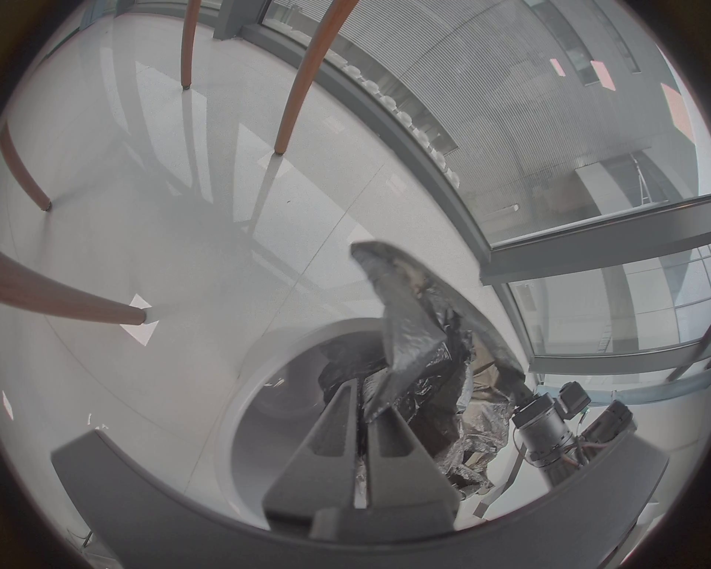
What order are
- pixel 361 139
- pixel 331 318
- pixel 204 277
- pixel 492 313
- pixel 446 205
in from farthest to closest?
pixel 492 313
pixel 446 205
pixel 361 139
pixel 331 318
pixel 204 277

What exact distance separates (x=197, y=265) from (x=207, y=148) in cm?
24.8

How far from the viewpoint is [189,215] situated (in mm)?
261

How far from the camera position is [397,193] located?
558 millimetres

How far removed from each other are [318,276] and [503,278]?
31.55 inches

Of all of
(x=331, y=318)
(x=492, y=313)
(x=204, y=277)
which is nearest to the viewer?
(x=204, y=277)

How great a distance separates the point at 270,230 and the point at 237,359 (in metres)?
0.242

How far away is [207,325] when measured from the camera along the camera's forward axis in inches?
10.37

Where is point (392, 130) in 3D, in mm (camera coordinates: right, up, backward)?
(123, 522, -533)

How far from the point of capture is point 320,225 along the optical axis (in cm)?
40.2

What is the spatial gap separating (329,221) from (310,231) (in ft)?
0.179

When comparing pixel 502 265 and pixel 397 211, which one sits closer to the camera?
pixel 397 211

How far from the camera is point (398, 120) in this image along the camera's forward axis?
54.9 cm

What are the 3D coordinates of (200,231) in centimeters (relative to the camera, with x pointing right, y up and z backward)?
(-27.0, 9.4, -27.0)

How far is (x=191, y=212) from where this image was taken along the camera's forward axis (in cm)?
26.3

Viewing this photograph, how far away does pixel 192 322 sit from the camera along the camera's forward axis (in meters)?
0.250

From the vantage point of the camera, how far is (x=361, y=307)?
17.01 inches

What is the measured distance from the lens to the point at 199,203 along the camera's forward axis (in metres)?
0.270

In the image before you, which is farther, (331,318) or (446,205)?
(446,205)

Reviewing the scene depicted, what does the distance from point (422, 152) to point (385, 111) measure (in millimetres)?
200

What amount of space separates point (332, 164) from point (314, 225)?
188 mm

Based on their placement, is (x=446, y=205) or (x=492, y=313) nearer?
(x=446, y=205)

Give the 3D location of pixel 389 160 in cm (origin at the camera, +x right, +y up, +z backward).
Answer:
(11.3, 41.6, -56.8)
